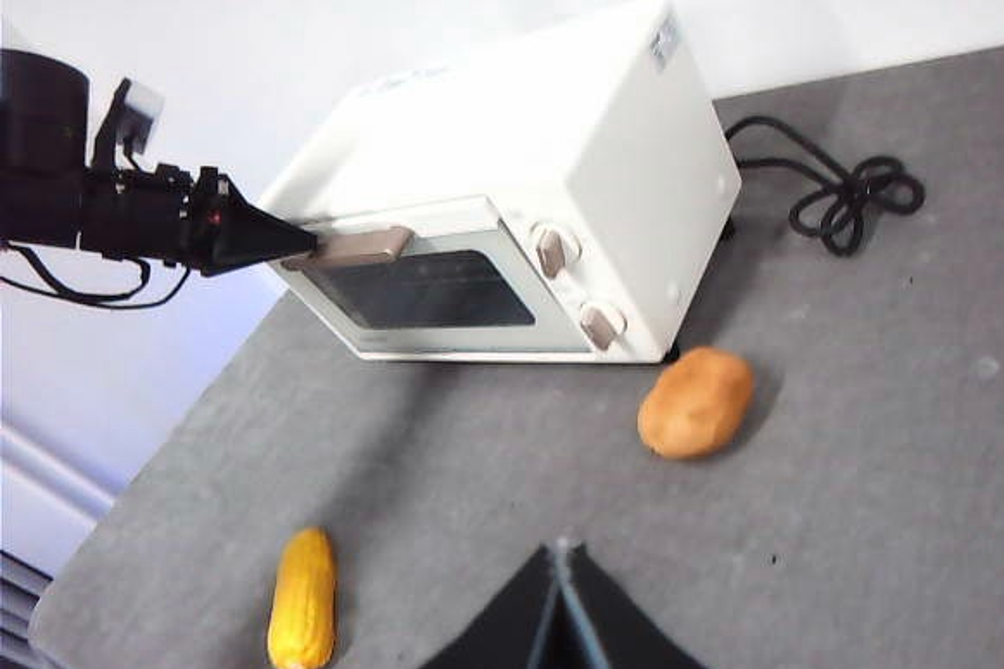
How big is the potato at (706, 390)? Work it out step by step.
Actual size: about 8.2 cm
Endpoints: (663, 455), (730, 355)
Size in pixels = sqrt((730 - 663)^2 + (455 - 355)^2) = 120 px
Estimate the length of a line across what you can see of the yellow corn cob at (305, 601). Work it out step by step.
Actual size: about 4.5 cm
Endpoints: (273, 601), (332, 601)
Size in pixels = 332 - 273 = 59 px
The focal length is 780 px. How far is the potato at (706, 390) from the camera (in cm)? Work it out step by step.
Depth = focal length * actual size / size in pixels = 780 * 8.2 / 120 = 53.3 cm
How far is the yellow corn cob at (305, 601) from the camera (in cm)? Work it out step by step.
Depth = focal length * actual size / size in pixels = 780 * 4.5 / 59 = 59.5 cm
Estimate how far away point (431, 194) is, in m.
0.54
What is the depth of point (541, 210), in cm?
50.0
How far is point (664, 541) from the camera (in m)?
0.52
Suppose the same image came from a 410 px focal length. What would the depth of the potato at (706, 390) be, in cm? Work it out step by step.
Depth = focal length * actual size / size in pixels = 410 * 8.2 / 120 = 28.0 cm
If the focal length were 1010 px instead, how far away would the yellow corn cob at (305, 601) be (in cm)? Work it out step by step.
Depth = focal length * actual size / size in pixels = 1010 * 4.5 / 59 = 77.0 cm
